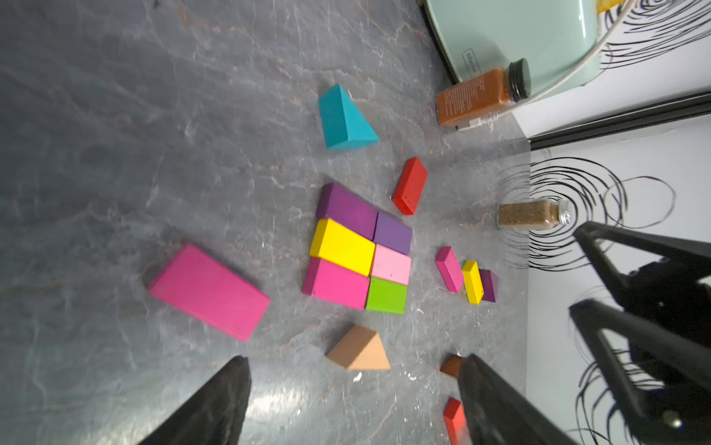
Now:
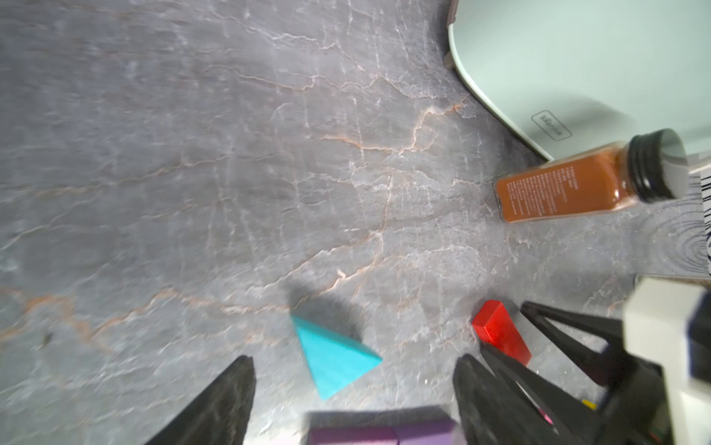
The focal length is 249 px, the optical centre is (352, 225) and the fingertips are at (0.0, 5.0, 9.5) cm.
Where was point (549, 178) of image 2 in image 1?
[469, 85]
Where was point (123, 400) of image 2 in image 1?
[206, 85]
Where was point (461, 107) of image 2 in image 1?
[422, 35]
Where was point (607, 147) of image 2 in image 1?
[499, 67]
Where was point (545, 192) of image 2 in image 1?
[466, 95]
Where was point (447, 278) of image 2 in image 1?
[406, 138]
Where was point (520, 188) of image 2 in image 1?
[452, 95]
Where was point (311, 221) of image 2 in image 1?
[335, 45]
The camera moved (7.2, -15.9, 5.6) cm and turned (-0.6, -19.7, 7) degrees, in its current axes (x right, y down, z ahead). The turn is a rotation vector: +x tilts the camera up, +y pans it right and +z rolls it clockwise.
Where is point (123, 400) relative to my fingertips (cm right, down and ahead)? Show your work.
In image 1: (206, 85)
Lens distortion: small
Corrected for the turn = (206, 85) rotated by (0.6, 19.7, -7) degrees = (291, 112)
Disparity in y = 112 - 400 = -288 px
Pixels from centre = 112 - 225 = -113 px
Depth = (focal length * move down - pixels from centre * move ahead) / disparity = (249 * (-15.9) - (-113) * 5.6) / (-288) = (-3959.1 - (-632.8)) / (-288) = -3326.3 / (-288) = 11.5 cm
Right of the camera ~ -10.6 cm
Down from the camera ~ 7.6 cm
Offset = (right, down, depth) - fingertips = (-10.6, 7.6, 11.5) - (0.0, 5.0, 9.5) = (-10.6, 2.6, 2.0) cm
Would closing now pinch that exact spot? no
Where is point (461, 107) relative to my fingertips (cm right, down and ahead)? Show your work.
In image 1: (422, 35)
Lens distortion: small, but non-square pixels can throw off triangulation
Estimated depth ~ 23.4 cm
Right of the camera ~ 10.3 cm
Down from the camera ~ -10.3 cm
Offset = (right, down, depth) - fingertips = (10.3, -10.3, 23.4) - (0.0, 5.0, 9.5) = (10.3, -15.3, 13.9) cm
Would closing now pinch that exact spot? no
